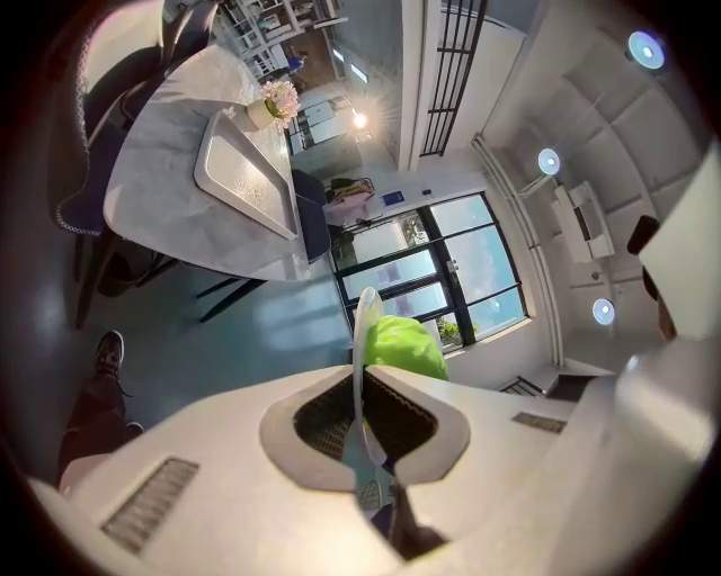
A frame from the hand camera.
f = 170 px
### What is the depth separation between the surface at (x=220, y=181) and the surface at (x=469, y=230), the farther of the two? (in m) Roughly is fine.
The depth gap between the surface at (x=220, y=181) and the farther surface at (x=469, y=230) is 3.3 meters.

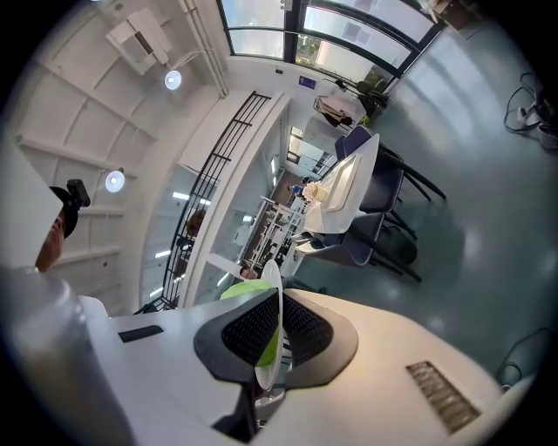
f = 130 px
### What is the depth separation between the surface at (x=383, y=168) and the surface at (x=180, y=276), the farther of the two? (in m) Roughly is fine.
The depth gap between the surface at (x=383, y=168) and the farther surface at (x=180, y=276) is 2.8 meters.

